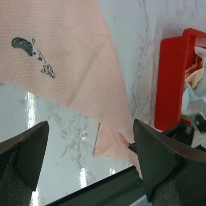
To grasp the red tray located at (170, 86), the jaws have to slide right.
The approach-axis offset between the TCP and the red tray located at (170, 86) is 241 millimetres.
